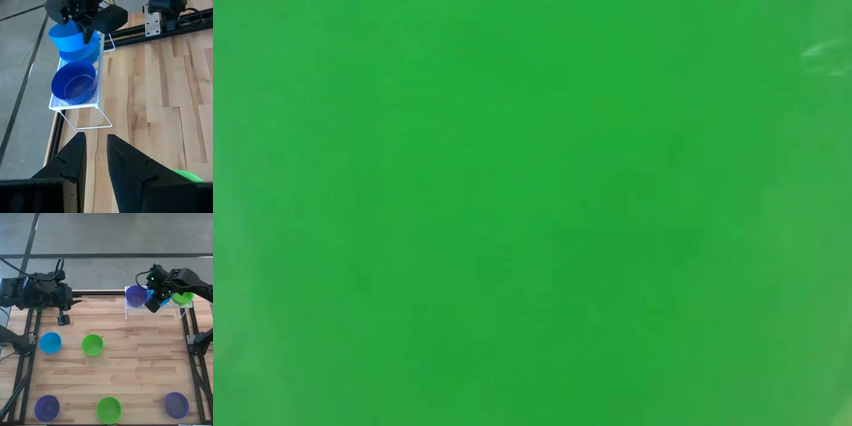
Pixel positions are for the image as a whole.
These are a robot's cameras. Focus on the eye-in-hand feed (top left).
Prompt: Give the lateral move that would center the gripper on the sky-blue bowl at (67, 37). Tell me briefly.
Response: It's 4 cm to the left.

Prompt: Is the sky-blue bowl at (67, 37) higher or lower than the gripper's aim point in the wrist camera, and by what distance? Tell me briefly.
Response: 6 cm up relative to the gripper axis.

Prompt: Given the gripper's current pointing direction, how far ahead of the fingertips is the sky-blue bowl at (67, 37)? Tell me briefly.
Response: It's 39 cm.

